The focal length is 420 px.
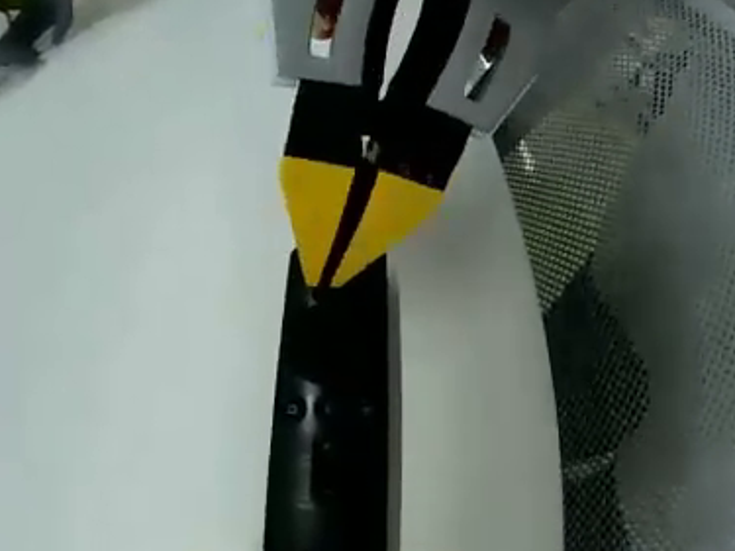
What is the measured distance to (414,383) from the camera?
15.2cm

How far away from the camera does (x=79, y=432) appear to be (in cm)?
12.9

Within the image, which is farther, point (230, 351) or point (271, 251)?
point (271, 251)

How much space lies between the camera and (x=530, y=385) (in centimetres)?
15.5

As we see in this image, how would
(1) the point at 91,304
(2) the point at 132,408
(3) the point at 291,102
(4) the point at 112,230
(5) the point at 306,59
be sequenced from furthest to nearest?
(3) the point at 291,102
(4) the point at 112,230
(1) the point at 91,304
(2) the point at 132,408
(5) the point at 306,59

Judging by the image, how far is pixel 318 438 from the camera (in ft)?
0.38

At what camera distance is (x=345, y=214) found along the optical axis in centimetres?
13.5

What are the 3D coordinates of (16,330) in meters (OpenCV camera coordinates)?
(-0.173, 0.017, 0.151)

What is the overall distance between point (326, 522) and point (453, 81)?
0.434ft

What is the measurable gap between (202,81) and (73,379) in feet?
0.74

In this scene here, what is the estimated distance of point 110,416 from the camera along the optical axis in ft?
0.44

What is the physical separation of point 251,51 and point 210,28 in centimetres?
8.8

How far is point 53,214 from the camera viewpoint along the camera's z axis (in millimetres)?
192

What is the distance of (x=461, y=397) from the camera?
0.494ft

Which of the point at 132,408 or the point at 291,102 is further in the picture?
the point at 291,102

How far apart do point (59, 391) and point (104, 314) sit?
40mm

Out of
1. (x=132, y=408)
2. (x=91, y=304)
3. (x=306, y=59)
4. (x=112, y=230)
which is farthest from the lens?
(x=112, y=230)

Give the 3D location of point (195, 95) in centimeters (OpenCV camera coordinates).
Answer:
(-11.5, -13.2, 25.5)

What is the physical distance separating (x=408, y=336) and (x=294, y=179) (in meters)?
0.08

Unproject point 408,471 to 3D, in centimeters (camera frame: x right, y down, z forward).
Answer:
(1.6, 6.8, 13.4)

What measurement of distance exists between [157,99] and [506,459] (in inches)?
12.04

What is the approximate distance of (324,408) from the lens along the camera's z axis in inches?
4.76

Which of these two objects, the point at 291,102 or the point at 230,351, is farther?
the point at 291,102
